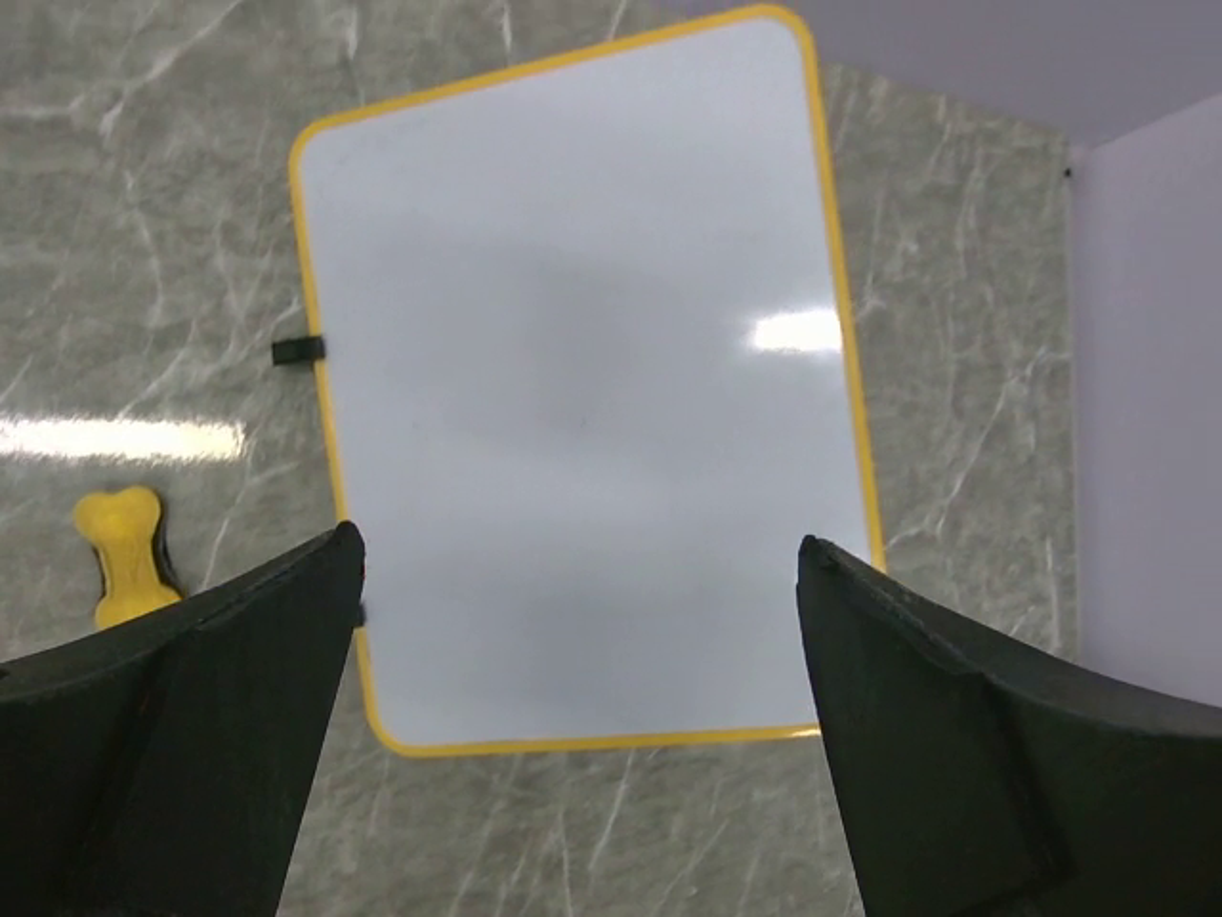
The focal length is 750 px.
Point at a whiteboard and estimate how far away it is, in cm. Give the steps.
Pixel: (575, 272)
Edges: (544, 61), (637, 743)
Size in pixels = √((637 - 544)² + (743 - 61)²) = 688 px
Real size ≈ 34.2 cm
Distance = focal length · real size / size in pixels = 750 · 34.2 / 688 = 37.3 cm
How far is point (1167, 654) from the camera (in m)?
0.675
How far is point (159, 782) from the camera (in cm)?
8.2
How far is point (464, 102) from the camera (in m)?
0.371
